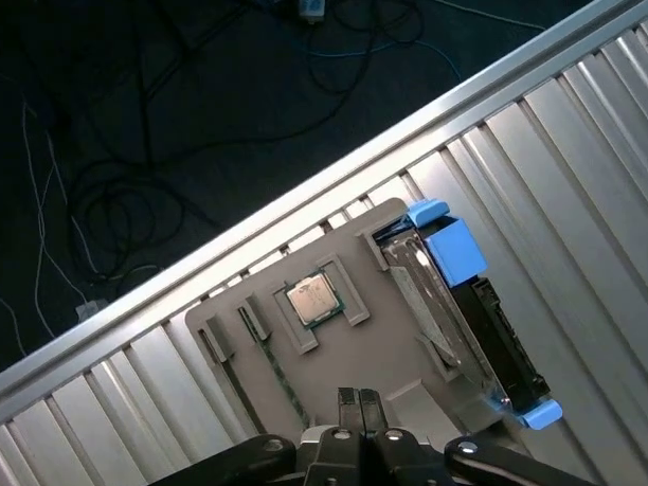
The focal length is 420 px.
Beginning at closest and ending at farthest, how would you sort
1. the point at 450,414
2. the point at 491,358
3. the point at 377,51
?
the point at 491,358
the point at 450,414
the point at 377,51

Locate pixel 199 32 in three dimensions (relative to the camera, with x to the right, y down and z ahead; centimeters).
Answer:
(-35.7, -60.4, 120.1)

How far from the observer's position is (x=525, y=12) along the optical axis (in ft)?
3.899

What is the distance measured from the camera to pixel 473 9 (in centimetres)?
119.2

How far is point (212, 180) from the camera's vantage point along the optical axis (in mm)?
1187

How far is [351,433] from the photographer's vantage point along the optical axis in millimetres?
117

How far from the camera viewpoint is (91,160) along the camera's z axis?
1.203 meters

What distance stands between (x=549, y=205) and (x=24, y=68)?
4.770ft

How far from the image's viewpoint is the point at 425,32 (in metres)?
1.193

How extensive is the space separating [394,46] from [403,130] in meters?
0.966

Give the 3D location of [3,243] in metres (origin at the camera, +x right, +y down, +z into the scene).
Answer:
(-0.934, 0.000, 1.211)

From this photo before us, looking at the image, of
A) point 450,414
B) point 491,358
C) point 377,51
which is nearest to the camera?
point 491,358

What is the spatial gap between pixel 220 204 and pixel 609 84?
0.986 meters

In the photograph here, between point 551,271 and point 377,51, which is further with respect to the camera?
point 377,51

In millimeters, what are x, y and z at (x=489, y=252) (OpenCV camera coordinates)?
(139, 8, 350)

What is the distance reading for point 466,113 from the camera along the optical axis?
35.7cm

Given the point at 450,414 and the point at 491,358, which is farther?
the point at 450,414

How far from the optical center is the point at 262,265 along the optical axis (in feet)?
1.157

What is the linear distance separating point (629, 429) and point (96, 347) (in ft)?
1.482

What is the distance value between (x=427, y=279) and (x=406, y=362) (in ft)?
0.507

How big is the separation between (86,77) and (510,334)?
1.380 meters

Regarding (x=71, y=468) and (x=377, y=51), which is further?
(x=377, y=51)

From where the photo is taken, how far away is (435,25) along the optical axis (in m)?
1.193
